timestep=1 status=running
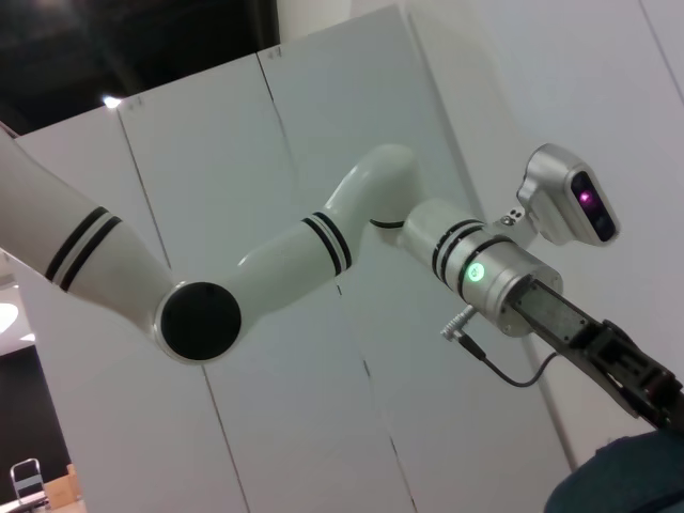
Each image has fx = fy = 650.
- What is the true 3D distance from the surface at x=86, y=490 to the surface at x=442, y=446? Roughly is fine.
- 0.9 metres
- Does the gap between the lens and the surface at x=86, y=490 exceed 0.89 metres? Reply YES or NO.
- YES
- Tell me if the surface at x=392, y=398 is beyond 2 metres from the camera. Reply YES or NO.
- NO
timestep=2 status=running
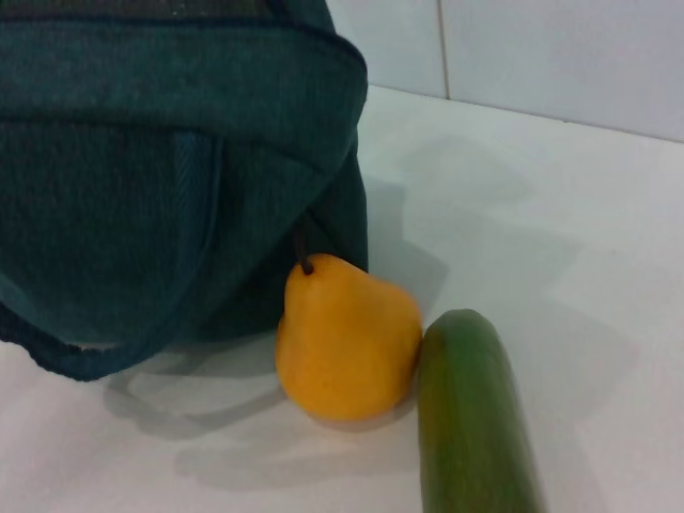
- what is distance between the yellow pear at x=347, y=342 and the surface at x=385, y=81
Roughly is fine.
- 0.4 metres
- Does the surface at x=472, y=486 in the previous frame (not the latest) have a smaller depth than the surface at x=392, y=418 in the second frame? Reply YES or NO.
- NO
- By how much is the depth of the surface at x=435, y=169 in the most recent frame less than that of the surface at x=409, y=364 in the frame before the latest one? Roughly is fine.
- 1.3 metres
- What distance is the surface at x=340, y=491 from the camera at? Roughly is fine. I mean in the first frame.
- 1.7 metres
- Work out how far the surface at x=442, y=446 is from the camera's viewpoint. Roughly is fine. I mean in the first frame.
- 1.7 metres
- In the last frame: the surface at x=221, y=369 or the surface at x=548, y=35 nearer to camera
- the surface at x=221, y=369
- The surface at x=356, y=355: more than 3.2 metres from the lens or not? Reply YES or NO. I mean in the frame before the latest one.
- NO
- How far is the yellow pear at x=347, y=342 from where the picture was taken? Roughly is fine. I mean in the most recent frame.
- 0.3 metres
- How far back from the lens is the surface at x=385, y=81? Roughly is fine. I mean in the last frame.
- 0.6 metres
